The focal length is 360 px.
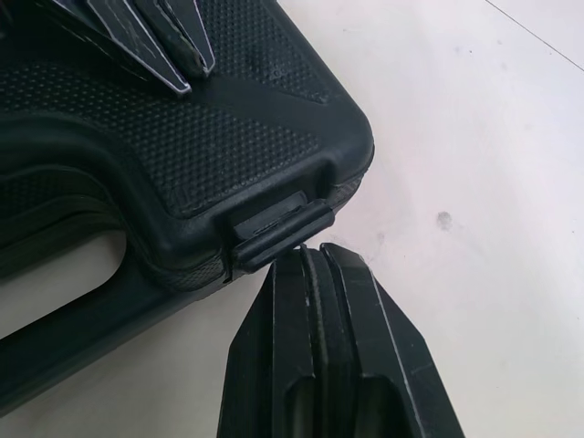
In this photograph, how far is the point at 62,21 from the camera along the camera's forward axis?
82 mm

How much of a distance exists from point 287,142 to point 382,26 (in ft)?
0.462

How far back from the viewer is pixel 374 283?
0.077 metres

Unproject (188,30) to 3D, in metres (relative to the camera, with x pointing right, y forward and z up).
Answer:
(-0.025, 0.083, 0.045)

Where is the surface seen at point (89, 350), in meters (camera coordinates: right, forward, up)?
(-0.049, 0.085, -0.031)

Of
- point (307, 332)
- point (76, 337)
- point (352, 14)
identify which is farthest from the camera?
point (352, 14)

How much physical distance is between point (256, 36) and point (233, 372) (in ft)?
0.284

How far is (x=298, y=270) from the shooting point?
82 millimetres

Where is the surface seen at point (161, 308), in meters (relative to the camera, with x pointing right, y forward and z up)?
(-0.033, 0.089, -0.022)

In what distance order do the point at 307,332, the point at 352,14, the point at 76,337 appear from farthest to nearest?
1. the point at 352,14
2. the point at 76,337
3. the point at 307,332

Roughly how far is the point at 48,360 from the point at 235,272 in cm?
4.7

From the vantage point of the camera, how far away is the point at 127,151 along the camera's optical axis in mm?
79

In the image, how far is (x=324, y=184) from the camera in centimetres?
9.3

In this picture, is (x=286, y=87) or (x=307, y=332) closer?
(x=307, y=332)

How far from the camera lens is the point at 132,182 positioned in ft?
0.255

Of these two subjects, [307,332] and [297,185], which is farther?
[297,185]

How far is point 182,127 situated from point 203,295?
0.142ft

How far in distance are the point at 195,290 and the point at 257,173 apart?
0.033 meters

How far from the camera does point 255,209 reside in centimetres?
8.4

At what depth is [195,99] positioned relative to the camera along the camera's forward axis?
0.280 ft

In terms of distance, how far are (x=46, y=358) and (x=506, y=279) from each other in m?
0.164

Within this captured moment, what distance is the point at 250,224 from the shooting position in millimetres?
84

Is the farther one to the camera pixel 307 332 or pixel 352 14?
pixel 352 14
